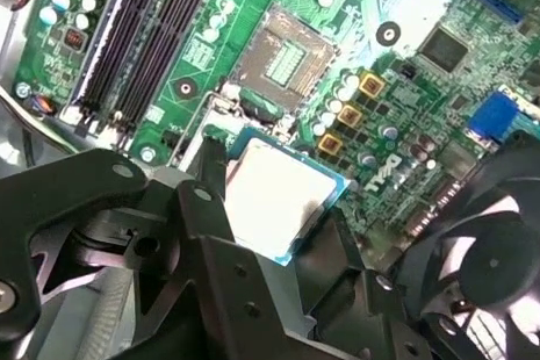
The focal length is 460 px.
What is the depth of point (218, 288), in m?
0.08
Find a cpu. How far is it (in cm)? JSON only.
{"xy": [283, 196], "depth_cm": 14.8}
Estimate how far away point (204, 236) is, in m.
0.10
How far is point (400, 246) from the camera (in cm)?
25.5
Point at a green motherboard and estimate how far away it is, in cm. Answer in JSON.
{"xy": [420, 113], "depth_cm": 24.9}
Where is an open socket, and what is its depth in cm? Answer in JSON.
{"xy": [287, 57], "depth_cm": 23.1}
